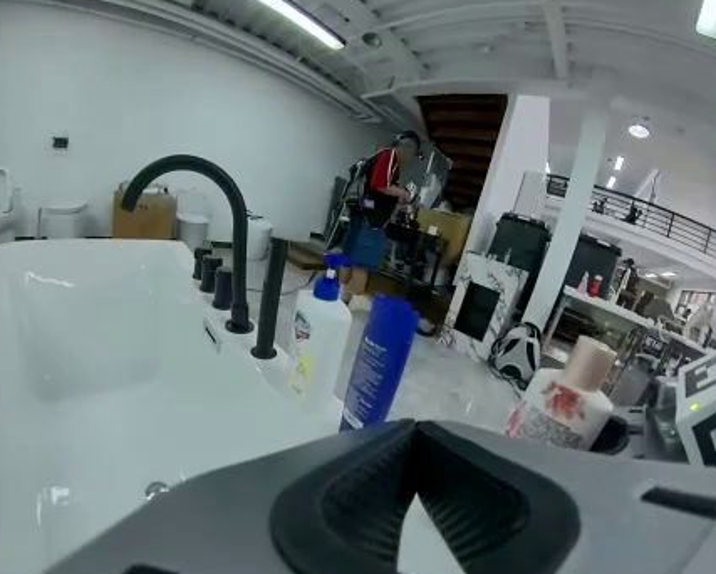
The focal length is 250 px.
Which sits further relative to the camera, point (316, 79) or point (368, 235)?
point (316, 79)

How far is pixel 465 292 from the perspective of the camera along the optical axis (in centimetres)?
191.2

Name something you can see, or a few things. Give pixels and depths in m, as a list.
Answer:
- held bottle [562, 403]: 0.128 m

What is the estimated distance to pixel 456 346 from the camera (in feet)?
6.457

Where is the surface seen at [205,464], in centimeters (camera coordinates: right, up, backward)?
(-18.8, -19.9, -24.6)

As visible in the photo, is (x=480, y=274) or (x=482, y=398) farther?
(x=480, y=274)

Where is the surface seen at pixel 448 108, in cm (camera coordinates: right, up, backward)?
(117.3, 260.2, -306.0)

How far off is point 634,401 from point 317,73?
17.627 ft

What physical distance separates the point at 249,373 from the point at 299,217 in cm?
411.9

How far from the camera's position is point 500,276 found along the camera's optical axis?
1712mm

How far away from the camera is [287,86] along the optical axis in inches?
123.82

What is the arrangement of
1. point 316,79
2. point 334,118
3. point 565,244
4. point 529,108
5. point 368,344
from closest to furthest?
point 368,344, point 565,244, point 529,108, point 316,79, point 334,118

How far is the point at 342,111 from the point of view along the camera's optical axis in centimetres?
390.1

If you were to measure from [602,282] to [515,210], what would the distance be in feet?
6.492

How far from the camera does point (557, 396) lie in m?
0.132

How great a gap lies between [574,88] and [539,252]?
1724mm

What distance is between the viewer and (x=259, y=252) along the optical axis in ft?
11.113

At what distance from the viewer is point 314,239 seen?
4554mm
